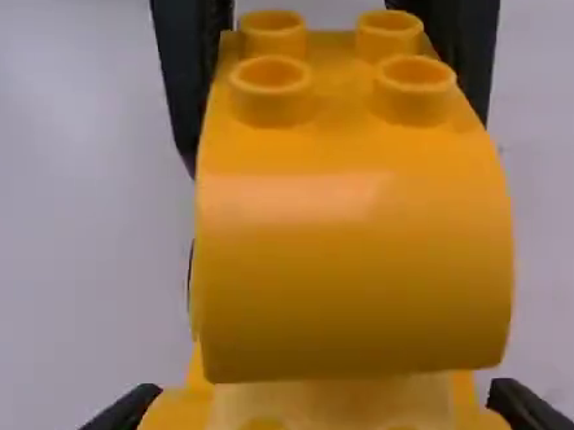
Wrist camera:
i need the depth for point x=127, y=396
The camera depth at point x=127, y=396 is 85 mm.
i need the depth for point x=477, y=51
The camera depth at point x=477, y=51 is 68 mm.
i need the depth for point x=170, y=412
The camera depth at point x=170, y=412 is 72 mm.
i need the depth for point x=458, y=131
The camera depth at point x=458, y=131 is 56 mm.
